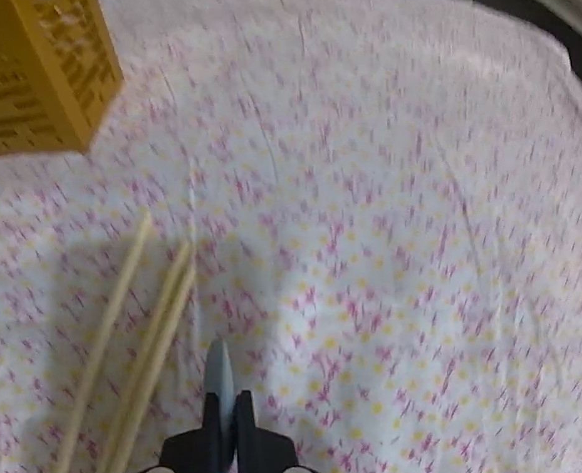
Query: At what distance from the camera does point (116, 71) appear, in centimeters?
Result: 23.2 cm
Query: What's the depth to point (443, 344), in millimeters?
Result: 164 mm
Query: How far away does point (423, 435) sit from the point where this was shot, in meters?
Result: 0.143 m
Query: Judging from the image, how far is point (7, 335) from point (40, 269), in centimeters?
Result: 3.9 cm
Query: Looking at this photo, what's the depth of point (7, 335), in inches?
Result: 5.9 in
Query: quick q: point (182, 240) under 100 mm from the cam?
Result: nope
